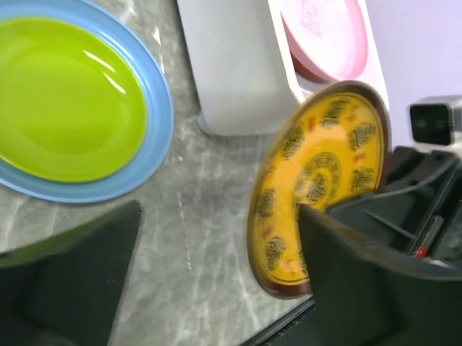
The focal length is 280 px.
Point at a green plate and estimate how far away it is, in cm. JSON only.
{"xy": [74, 112], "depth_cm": 26.7}
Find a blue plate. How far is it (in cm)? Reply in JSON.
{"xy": [82, 14], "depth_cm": 28.4}
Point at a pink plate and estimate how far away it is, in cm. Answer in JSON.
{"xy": [326, 34], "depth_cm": 36.7}
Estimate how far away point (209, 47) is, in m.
0.329
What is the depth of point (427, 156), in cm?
24.4
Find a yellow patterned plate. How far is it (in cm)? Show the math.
Position in the image: (326, 158)
Opposite edges: (254, 274), (374, 91)
Span in pixels = sqrt((374 - 254)^2 + (274 - 91)^2) = 219 px
Real span ≈ 14.5 cm
Depth = focal length * real span / span in pixels = 280 * 14.5 / 219 = 18.5 cm
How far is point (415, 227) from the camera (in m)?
0.232
